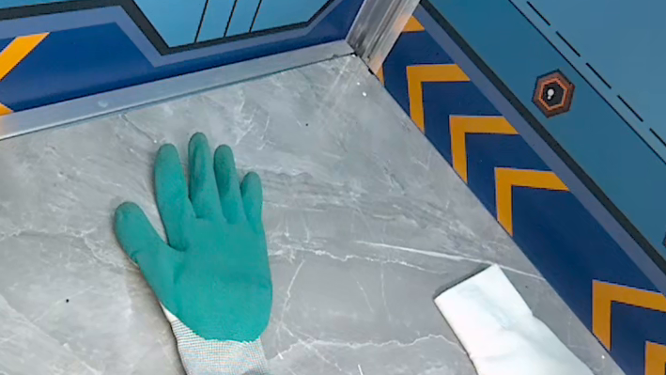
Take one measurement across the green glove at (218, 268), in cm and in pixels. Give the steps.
True size ≈ 10.2 cm
Edges: (145, 276), (268, 263)
Size in pixels = sqrt((268 - 145)^2 + (276 - 263)^2) = 124 px
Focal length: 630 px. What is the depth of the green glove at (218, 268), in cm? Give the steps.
Distance from the camera = focal length * true size / size in pixels = 630 * 10.2 / 124 = 51.8 cm
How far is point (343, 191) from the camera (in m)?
0.625
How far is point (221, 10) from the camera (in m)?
0.615
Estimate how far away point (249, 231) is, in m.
0.528
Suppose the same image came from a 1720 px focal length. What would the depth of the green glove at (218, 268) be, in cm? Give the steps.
Distance from the camera = focal length * true size / size in pixels = 1720 * 10.2 / 124 = 141.5 cm
